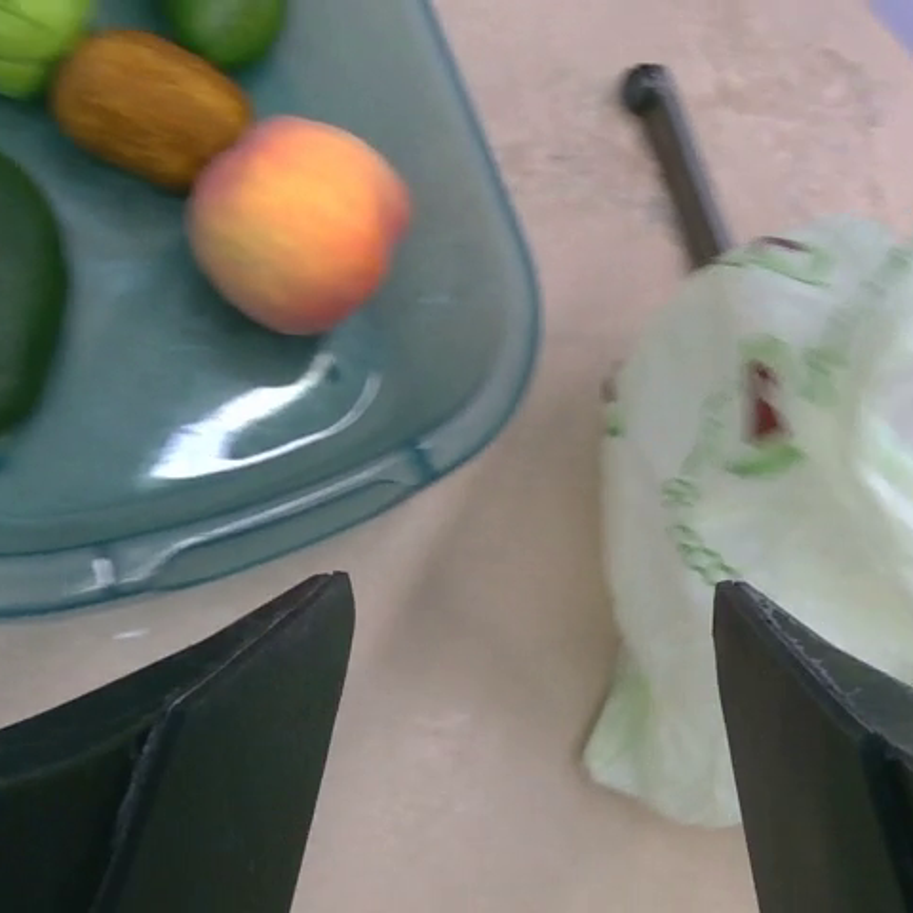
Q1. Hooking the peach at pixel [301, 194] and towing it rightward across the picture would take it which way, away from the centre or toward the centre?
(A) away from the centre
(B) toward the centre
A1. (B) toward the centre

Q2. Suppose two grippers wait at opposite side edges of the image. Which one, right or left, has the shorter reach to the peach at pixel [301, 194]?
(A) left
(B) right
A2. (A) left

